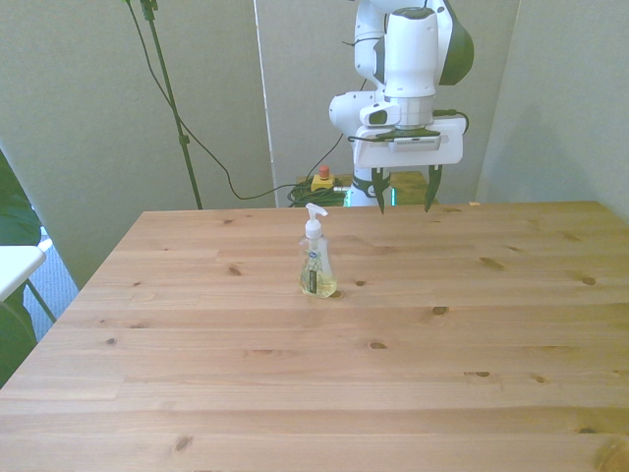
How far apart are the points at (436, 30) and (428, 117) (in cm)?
12.9
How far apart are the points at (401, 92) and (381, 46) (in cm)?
9.9
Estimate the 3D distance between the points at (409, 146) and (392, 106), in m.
0.08
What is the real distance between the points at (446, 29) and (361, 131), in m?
0.24
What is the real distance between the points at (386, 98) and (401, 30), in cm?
10.3
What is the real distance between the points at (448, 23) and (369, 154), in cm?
28.5
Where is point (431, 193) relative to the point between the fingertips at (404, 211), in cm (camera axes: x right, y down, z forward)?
4.5, -3.4, -3.1
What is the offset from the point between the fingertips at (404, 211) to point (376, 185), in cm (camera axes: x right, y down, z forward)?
-6.0, -4.8, -3.3
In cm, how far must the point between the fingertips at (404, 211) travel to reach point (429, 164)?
10.5
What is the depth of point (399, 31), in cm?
59.3
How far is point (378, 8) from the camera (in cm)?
81.6
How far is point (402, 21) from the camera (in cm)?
58.8
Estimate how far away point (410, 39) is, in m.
0.59
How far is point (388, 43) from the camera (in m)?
0.61
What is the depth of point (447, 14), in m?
0.72
